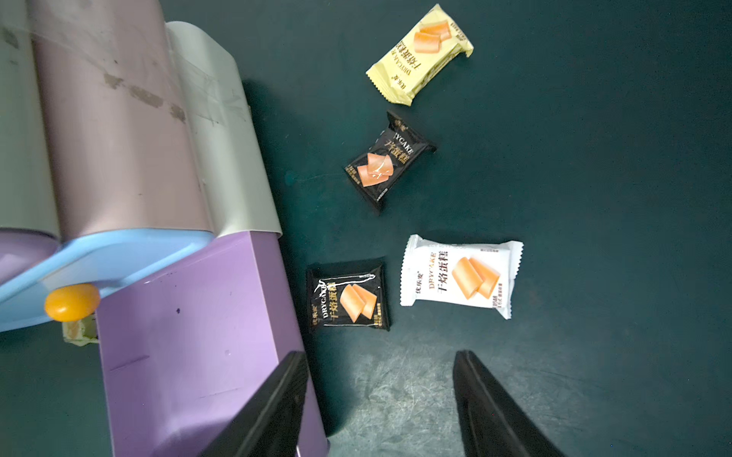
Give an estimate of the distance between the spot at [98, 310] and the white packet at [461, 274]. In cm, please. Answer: 35.4 cm.
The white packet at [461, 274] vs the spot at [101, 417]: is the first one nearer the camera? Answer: Yes.
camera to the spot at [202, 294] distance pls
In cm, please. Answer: 28.4 cm.
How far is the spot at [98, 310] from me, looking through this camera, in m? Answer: 0.259 m.
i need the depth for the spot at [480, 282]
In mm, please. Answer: 197 mm.
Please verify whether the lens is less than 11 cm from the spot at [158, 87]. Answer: No.
